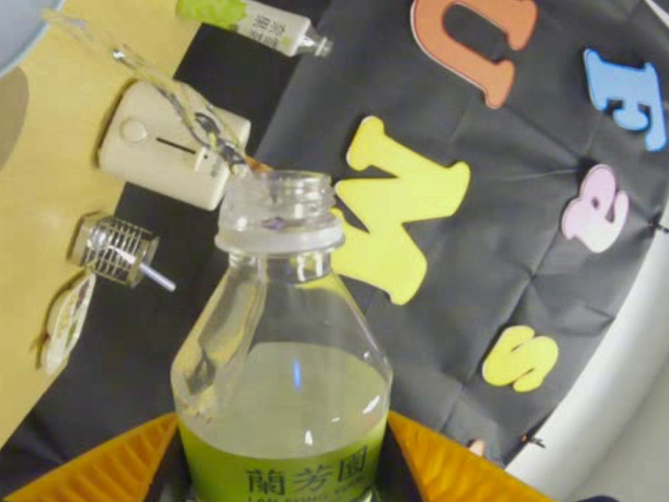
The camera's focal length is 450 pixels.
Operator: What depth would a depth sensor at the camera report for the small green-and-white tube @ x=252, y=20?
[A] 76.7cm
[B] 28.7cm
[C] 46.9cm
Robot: C
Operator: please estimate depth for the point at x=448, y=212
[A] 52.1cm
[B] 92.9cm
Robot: B
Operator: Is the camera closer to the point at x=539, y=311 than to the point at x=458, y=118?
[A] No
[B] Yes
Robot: A
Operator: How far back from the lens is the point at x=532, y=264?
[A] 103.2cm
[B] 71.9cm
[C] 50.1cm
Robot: A
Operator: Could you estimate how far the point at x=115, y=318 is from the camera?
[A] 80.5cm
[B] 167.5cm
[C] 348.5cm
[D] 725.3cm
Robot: A
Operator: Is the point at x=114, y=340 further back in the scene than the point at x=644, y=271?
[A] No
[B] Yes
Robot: A
